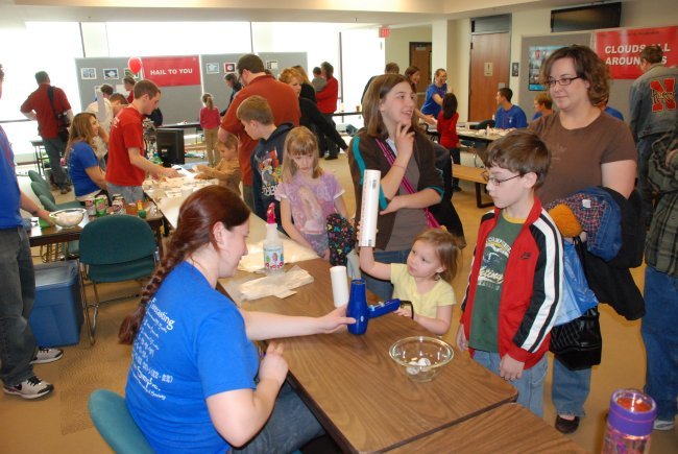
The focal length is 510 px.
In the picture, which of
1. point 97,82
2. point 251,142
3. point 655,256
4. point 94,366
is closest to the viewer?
point 655,256

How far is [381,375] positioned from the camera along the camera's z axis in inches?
53.1

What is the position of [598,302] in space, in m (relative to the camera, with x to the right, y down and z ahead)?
(0.95, 0.27, 1.88)

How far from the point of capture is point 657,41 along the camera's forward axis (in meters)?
6.60

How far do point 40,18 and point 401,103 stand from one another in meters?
8.81

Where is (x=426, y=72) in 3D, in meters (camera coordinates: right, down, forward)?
(2.33, -4.13, 13.72)

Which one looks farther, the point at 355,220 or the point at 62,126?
the point at 62,126

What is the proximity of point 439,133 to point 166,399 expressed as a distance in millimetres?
6305

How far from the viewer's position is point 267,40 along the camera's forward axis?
12.8 metres

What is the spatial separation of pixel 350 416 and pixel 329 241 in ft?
4.35

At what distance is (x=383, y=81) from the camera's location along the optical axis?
6.76ft

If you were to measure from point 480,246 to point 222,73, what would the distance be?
10309 millimetres

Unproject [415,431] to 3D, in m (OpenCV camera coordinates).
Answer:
(0.17, 0.45, 1.13)

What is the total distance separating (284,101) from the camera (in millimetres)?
3740

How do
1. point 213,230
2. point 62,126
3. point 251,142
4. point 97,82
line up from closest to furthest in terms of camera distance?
point 213,230 → point 251,142 → point 62,126 → point 97,82

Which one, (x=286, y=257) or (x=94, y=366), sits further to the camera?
(x=94, y=366)

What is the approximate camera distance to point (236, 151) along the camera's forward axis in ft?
14.3

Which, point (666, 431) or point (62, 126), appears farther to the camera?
point (62, 126)

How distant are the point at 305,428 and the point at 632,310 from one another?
1247 mm

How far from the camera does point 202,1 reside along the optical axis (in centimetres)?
764

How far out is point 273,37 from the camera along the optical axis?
12.9 m

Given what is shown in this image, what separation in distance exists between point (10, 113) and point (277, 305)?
11.2 m

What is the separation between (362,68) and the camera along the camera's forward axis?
1447cm
